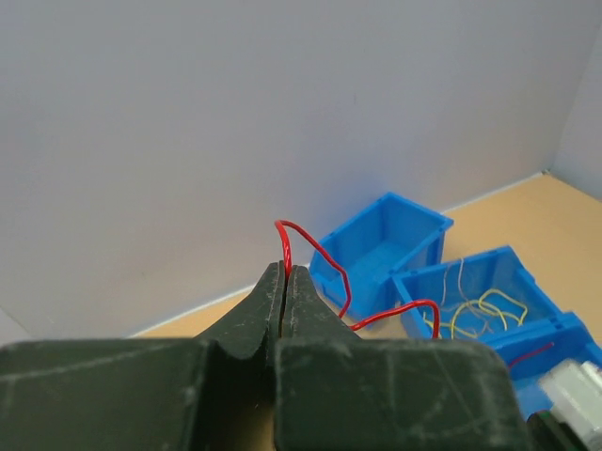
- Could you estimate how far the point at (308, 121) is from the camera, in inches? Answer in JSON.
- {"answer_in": 23.8}
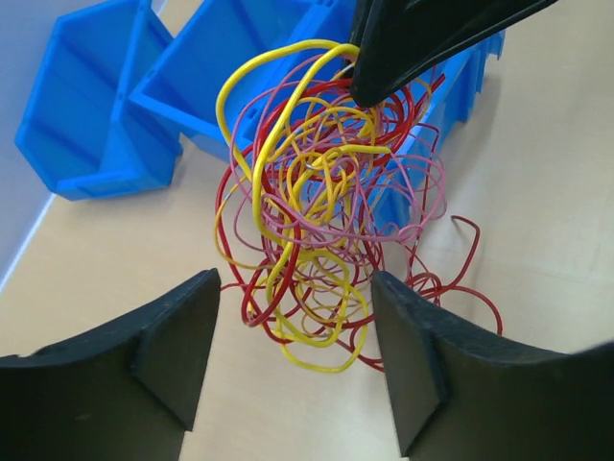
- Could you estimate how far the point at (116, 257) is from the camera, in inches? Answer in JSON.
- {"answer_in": 18.5}
